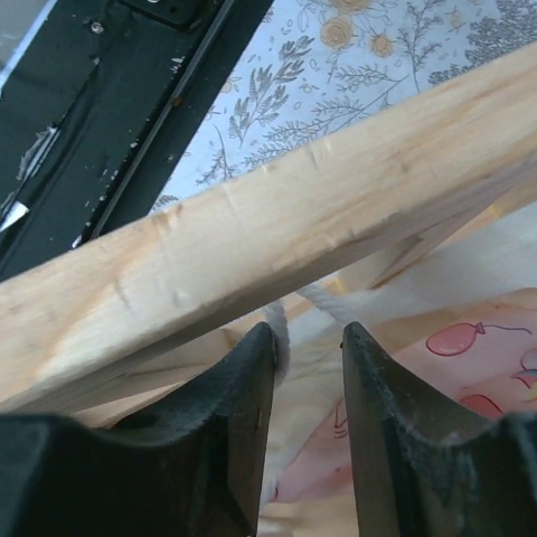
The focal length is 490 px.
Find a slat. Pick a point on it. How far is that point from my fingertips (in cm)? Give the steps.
Where the fingertips would meet: at (307, 333), depth ~ 14.9 cm
Slat: at (39, 338), depth ~ 6.5 cm
Forward = object depth - fingertip depth = 6.5 - 14.9 = -8.4 cm
Right of the fingertips ~ -3.6 cm
Down from the fingertips ~ -1.0 cm
Distance = sqrt(forward**2 + right**2 + down**2) = sqrt((-8.4)**2 + (-3.6)**2 + (-1.0)**2) = 9.2 cm
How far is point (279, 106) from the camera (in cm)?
39.1
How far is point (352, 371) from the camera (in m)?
0.12
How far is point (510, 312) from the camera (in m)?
0.16
